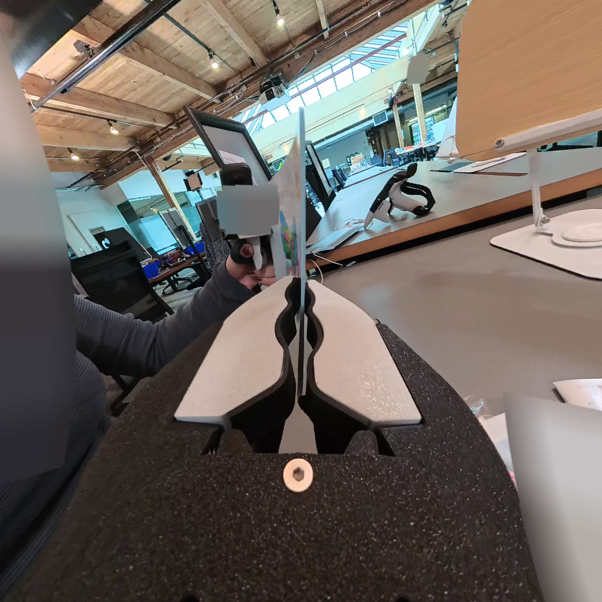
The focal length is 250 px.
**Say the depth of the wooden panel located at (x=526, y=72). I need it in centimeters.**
34.0 centimeters

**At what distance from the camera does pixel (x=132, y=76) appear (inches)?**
159.3 inches

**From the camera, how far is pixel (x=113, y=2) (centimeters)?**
281.5 centimeters

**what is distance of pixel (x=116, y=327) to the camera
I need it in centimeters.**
42.5 centimeters

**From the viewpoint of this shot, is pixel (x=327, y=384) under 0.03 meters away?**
nope

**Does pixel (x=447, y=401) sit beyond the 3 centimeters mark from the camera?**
yep

